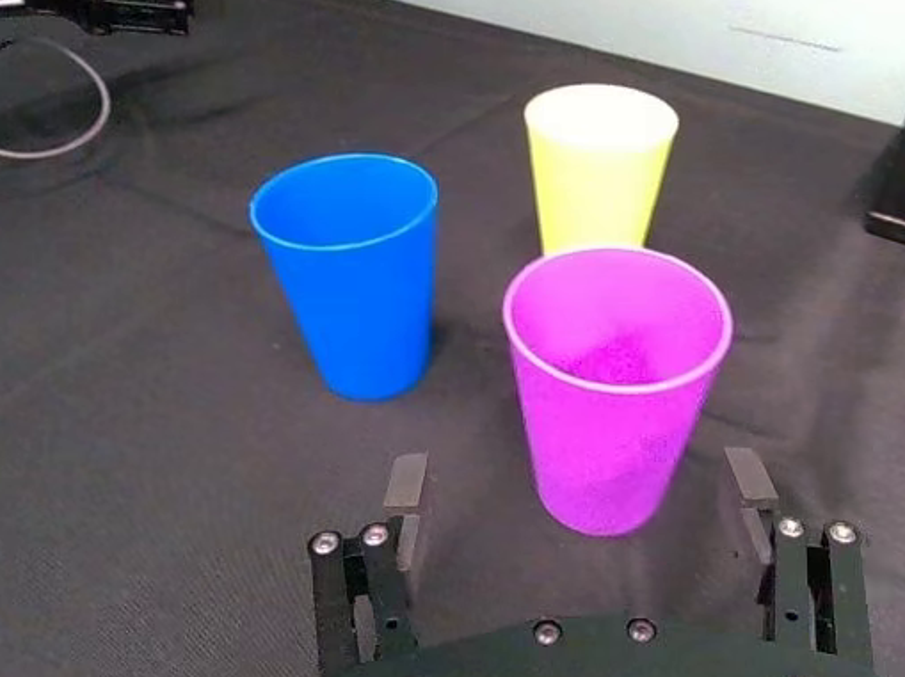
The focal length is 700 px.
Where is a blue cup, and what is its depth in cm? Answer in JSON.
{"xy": [351, 274], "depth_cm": 22.7}
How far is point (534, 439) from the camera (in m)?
0.217
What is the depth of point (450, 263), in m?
0.351
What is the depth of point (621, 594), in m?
0.218
